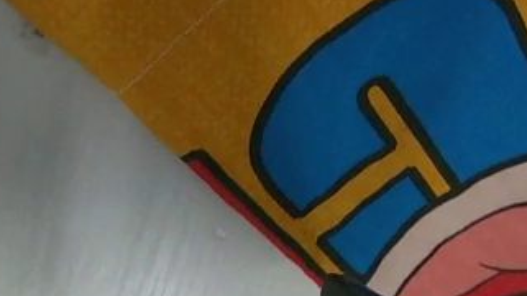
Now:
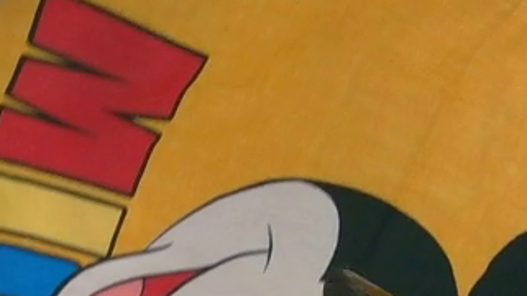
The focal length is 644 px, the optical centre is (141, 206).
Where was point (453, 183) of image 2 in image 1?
out of view
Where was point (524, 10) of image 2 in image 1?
out of view
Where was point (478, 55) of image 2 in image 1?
out of view
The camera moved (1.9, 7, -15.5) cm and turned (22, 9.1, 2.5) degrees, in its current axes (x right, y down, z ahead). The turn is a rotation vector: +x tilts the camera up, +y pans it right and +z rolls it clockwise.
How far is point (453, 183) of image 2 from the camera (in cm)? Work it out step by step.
Match in image 1: out of view, so can't triangulate
Depth by eye: about 35.0 cm
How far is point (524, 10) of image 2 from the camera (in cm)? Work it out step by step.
Match in image 1: out of view, so can't triangulate
Depth by eye: about 32.9 cm
